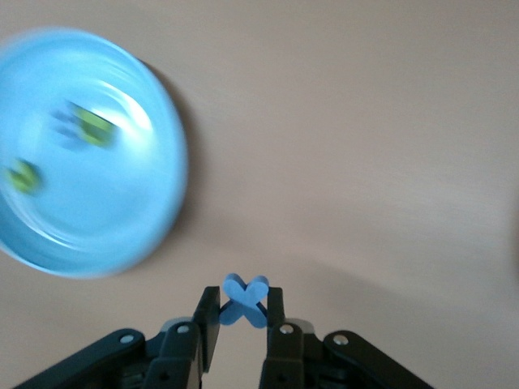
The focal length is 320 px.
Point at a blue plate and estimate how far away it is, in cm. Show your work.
Pixel: (94, 150)
Opposite edges: (93, 36), (93, 276)
Apparent size = 276 - 36 = 240 px
Physical size ~ 19.3 cm
Distance from the camera = focal length * physical size / apparent size = 320 * 19.3 / 240 = 25.7 cm
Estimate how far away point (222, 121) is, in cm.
26.0
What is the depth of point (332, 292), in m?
0.27
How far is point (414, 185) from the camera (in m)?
0.25
